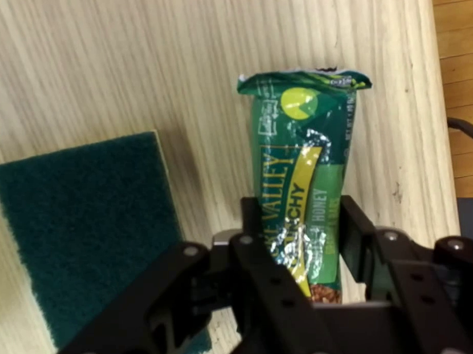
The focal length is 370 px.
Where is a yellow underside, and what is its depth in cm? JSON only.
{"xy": [87, 235], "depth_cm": 16.3}
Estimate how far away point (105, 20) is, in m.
0.16
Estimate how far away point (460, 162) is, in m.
0.95
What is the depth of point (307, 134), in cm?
14.6
